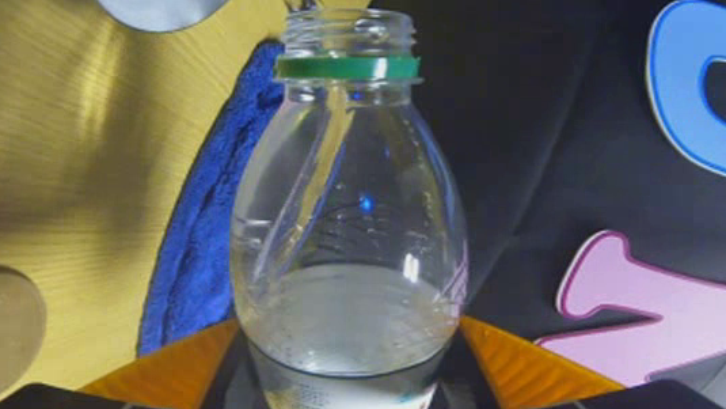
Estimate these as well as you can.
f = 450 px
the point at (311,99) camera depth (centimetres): 9.3
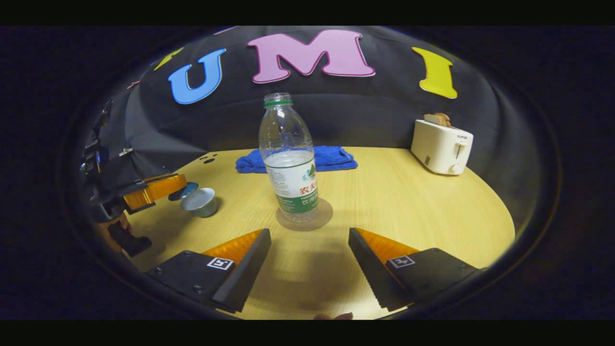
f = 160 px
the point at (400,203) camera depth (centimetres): 26.1
